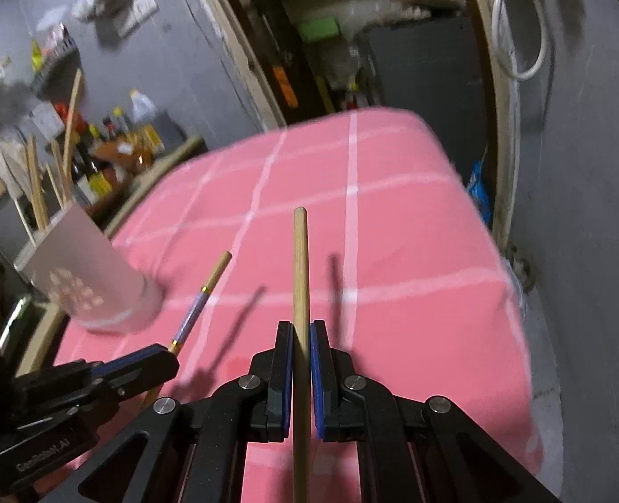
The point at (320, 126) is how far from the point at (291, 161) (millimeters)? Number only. 100
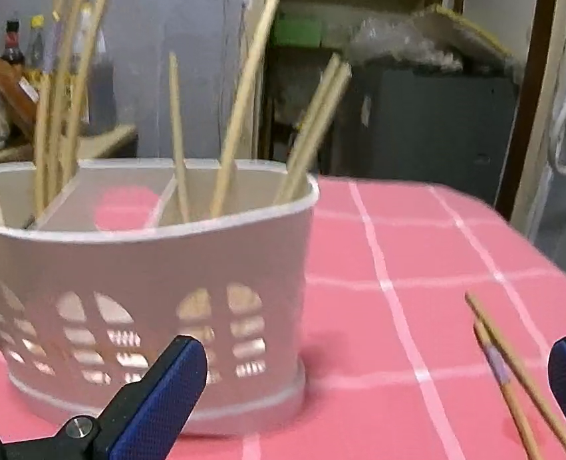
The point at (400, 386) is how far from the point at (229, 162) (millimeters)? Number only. 164
